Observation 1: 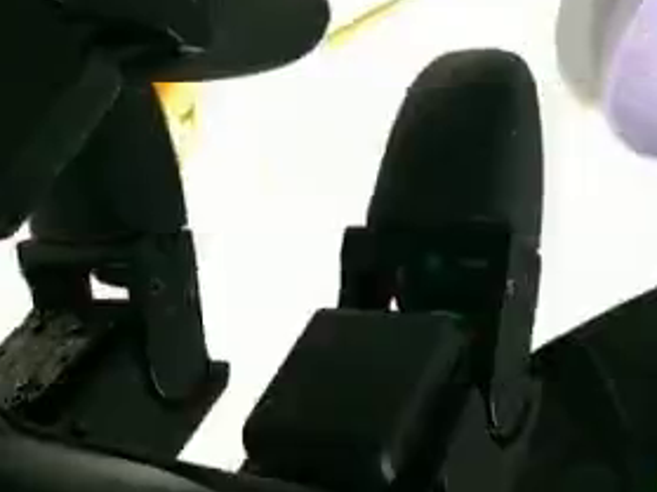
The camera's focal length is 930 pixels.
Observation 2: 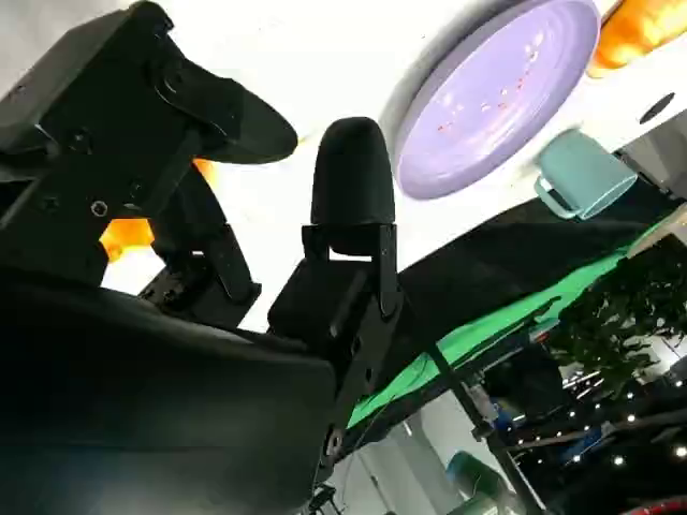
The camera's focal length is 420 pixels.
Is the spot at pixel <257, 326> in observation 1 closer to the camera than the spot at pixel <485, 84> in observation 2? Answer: no
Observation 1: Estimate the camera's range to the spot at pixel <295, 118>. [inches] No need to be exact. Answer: 12 inches
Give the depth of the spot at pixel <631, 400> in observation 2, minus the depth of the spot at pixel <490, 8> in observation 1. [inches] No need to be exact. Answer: 186 inches
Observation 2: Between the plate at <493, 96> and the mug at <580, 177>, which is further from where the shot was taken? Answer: the mug
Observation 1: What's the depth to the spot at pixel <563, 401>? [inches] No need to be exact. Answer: 34 inches
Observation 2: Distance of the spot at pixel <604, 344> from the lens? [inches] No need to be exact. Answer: 136 inches
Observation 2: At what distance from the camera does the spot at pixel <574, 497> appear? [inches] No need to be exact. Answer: 207 inches
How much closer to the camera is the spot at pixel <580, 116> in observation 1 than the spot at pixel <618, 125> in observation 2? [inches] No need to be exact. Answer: 9 inches
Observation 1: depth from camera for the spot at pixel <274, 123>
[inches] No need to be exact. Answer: 12 inches
